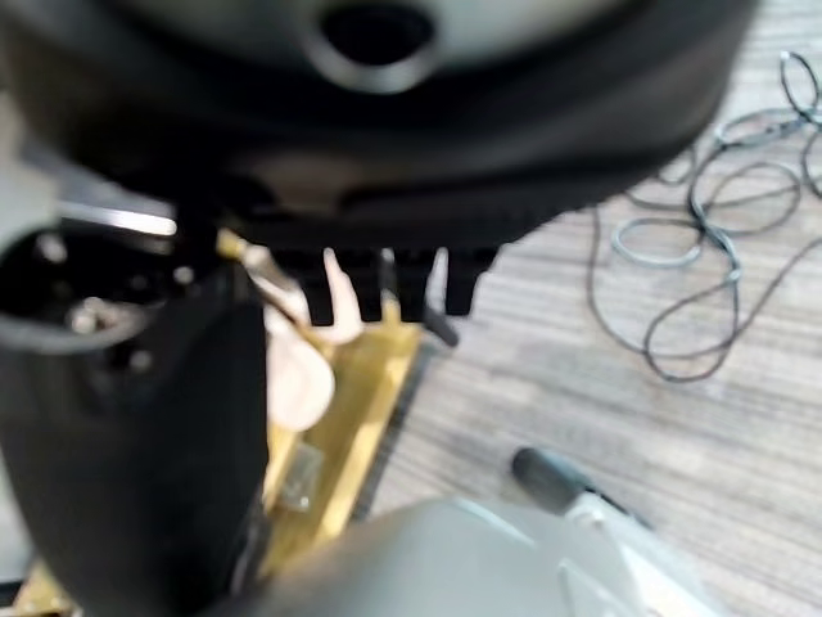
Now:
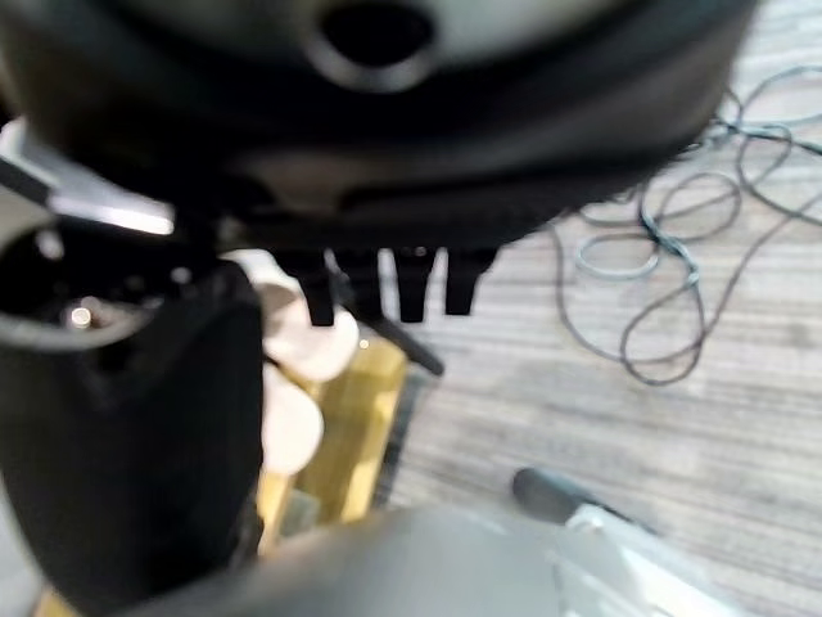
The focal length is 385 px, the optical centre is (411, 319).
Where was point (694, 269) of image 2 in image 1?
[736, 266]
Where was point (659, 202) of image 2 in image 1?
[712, 188]
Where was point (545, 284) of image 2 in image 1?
[576, 264]
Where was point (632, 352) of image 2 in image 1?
[656, 346]
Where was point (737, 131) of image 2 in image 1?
[809, 120]
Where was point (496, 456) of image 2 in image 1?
[500, 433]
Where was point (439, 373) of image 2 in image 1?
[453, 344]
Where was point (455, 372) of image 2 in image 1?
[469, 344]
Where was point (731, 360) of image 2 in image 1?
[757, 366]
